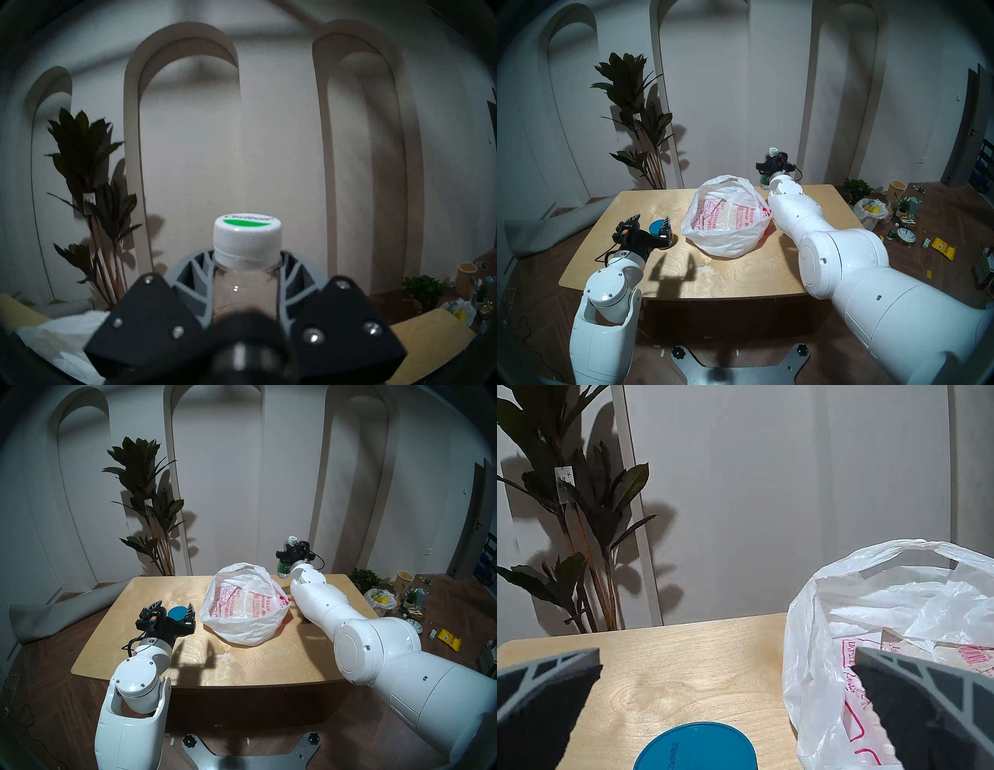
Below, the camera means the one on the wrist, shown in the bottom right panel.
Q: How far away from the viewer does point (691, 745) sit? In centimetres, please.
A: 23.2 centimetres.
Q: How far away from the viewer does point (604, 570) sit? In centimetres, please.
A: 147.3 centimetres.
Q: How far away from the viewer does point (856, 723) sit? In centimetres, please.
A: 32.2 centimetres.
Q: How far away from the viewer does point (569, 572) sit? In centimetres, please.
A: 116.7 centimetres.
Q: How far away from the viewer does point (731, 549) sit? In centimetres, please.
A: 170.5 centimetres.
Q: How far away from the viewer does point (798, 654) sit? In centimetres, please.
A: 37.3 centimetres.
